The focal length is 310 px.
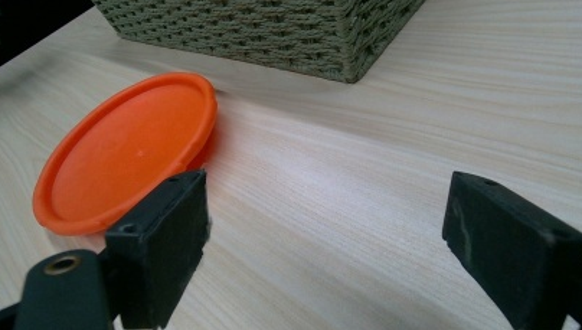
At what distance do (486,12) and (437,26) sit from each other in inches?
1.40

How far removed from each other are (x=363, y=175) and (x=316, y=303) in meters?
0.07

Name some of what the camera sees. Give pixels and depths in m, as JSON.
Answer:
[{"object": "orange plate", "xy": [127, 153], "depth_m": 0.248}, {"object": "basket", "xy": [278, 26], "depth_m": 0.226}]

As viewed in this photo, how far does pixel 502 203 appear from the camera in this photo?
0.07 metres

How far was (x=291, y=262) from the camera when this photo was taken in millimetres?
156

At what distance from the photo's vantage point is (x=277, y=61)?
0.26 meters

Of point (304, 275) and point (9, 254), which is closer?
point (304, 275)

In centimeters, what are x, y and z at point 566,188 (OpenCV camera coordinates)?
(12.3, 1.0, 13.8)

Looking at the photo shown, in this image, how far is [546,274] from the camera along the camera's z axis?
61 mm

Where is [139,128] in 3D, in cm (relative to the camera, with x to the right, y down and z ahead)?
(-12.6, -3.0, 26.1)

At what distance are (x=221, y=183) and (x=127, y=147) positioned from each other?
0.10 meters

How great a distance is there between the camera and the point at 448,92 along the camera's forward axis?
7.57 inches

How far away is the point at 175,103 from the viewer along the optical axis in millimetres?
261

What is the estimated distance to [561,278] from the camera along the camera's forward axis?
61 millimetres

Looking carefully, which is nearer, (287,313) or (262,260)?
(287,313)

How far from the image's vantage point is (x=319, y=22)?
0.20 meters

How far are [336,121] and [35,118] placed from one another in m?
0.35

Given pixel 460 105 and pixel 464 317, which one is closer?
pixel 464 317
